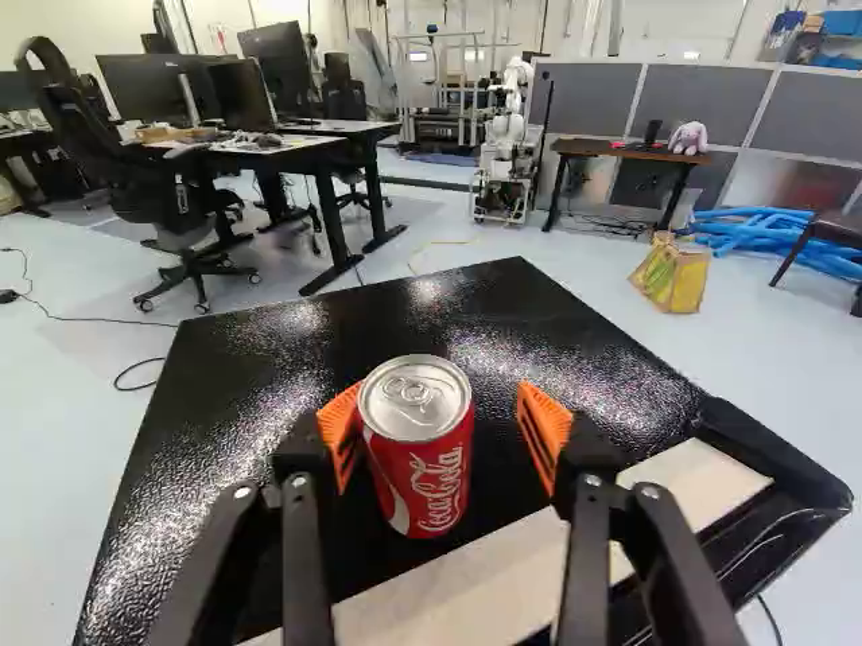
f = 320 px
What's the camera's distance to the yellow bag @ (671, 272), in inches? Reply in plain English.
The range from the camera to the yellow bag @ (671, 272) is 71.0 inches.
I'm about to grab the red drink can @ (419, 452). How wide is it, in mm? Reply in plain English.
The width across the red drink can @ (419, 452) works out to 50 millimeters.
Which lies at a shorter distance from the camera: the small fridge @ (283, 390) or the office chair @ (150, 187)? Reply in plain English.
From the camera's viewpoint, the closer of the small fridge @ (283, 390) and the office chair @ (150, 187) is the small fridge.
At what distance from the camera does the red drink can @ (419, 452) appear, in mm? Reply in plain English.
The camera sees the red drink can @ (419, 452) at a depth of 141 millimeters.
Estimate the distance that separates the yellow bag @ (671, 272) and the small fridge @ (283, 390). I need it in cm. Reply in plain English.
Going straight from the yellow bag @ (671, 272) to the small fridge @ (283, 390) covers 212.0 centimeters.
